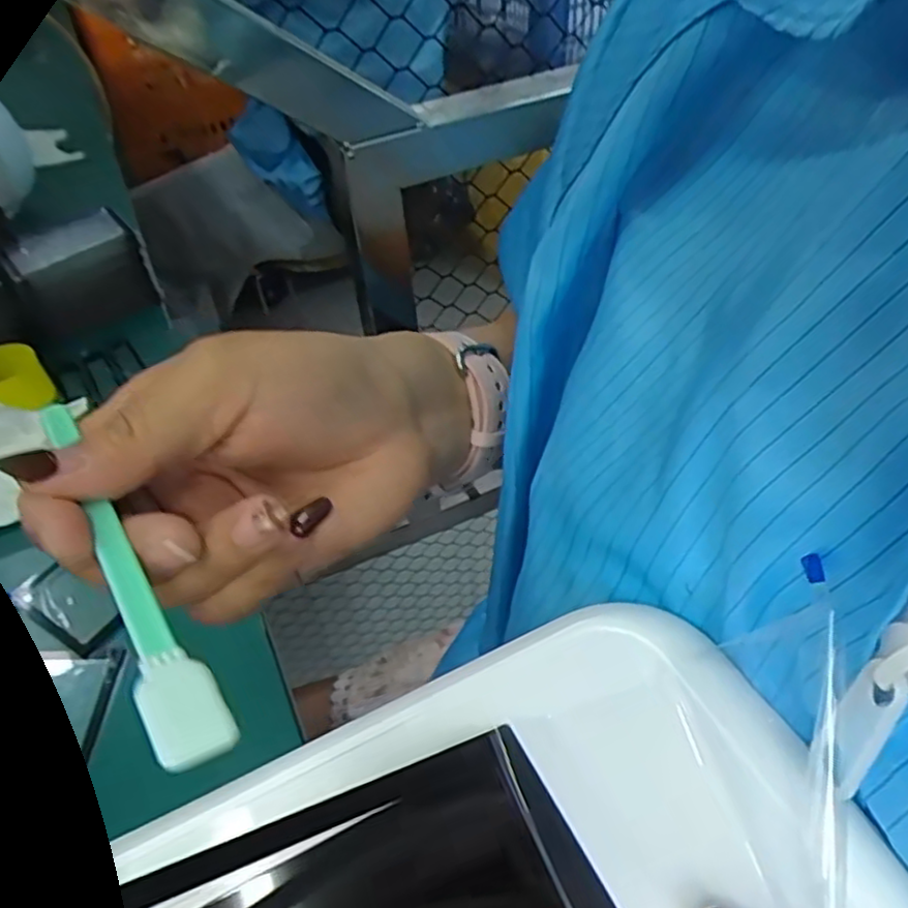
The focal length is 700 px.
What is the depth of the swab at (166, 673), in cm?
16.8
